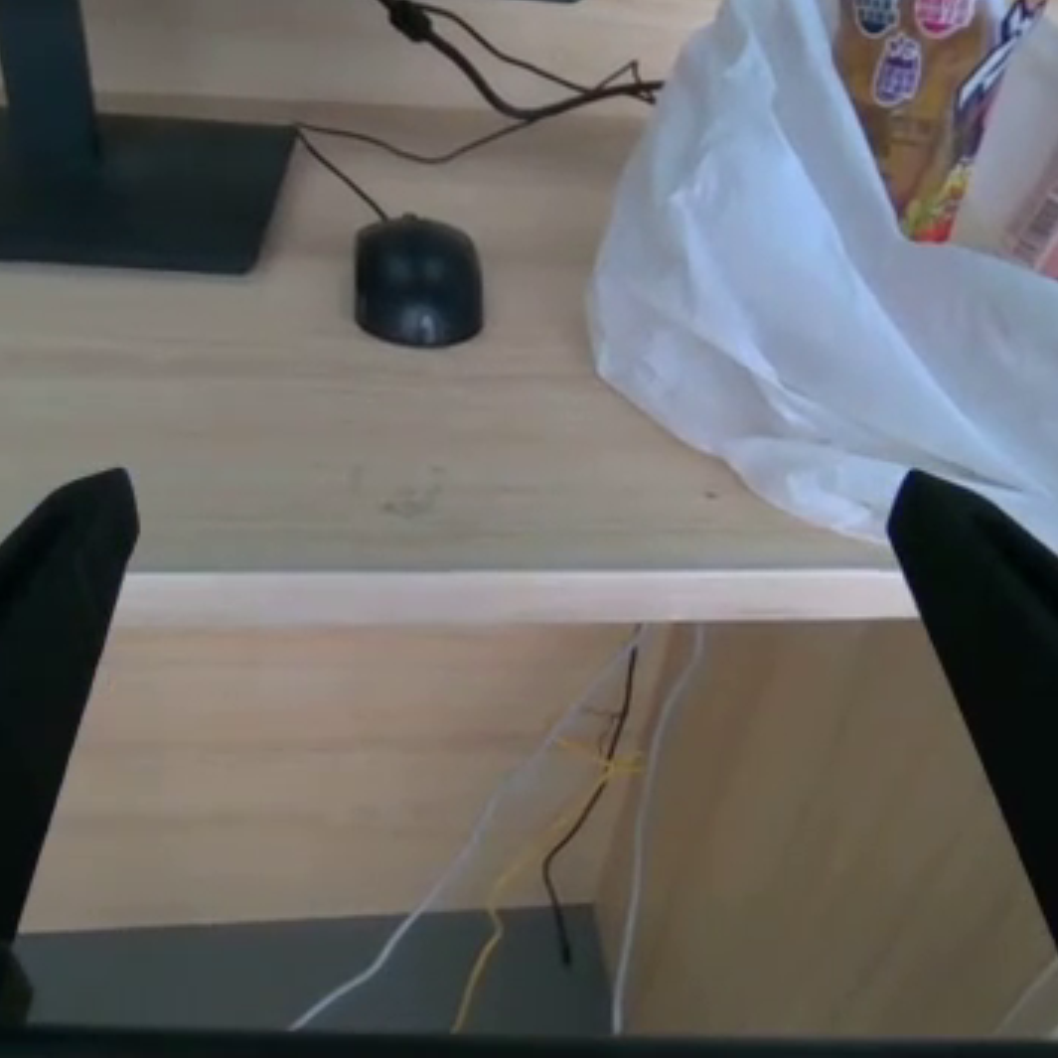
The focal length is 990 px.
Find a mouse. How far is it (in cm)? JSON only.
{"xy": [421, 269], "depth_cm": 37.7}
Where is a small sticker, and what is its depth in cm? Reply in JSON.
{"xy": [898, 75], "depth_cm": 33.2}
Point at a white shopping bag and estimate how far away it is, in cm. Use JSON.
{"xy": [850, 356], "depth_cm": 28.9}
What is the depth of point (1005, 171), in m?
0.419
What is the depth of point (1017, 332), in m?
0.249
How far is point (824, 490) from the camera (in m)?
0.291
